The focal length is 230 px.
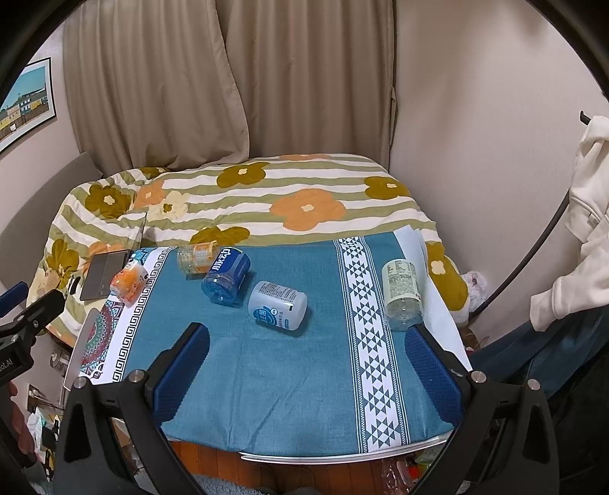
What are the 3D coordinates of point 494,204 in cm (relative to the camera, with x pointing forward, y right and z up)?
(61.2, 67.0, 19.4)

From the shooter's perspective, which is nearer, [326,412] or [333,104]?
[326,412]

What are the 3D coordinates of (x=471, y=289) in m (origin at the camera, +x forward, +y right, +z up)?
(0.685, 0.601, -0.111)

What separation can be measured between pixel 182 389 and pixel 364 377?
0.288 meters

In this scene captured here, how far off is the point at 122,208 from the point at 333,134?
1.379 m

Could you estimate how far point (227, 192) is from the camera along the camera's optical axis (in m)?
1.036

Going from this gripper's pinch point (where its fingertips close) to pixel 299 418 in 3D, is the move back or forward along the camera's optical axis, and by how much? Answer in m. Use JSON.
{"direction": "forward", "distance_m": 0.134}

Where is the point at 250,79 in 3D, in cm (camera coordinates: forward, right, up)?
(103.8, -32.0, 105.2)

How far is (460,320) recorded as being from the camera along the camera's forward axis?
0.557 m

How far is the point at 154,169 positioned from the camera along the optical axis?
4.275 feet

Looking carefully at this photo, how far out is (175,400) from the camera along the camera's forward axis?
0.069 meters

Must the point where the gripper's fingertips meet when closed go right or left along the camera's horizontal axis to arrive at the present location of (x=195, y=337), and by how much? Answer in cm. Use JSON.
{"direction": "left", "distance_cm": 5.2}

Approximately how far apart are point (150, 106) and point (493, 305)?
206.1 centimetres

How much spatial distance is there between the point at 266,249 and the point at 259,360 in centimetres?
24.4

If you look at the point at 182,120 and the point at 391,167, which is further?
the point at 391,167

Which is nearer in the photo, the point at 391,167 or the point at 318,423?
the point at 318,423

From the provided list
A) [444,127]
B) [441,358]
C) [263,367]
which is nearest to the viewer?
[441,358]

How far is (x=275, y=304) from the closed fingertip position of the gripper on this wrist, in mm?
209

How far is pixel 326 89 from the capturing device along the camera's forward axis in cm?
114.4

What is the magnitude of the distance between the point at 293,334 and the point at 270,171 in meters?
0.966

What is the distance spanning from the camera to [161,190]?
1091 millimetres

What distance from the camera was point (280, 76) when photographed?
105.8 cm

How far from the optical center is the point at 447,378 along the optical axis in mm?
68

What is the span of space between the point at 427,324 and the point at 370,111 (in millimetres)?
1426

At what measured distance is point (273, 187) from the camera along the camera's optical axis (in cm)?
103.5

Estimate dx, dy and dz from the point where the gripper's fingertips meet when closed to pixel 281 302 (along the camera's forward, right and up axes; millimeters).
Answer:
(202, -35, -26)

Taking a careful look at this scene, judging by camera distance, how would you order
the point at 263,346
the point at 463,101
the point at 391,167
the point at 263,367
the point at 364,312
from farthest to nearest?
the point at 391,167
the point at 463,101
the point at 364,312
the point at 263,346
the point at 263,367
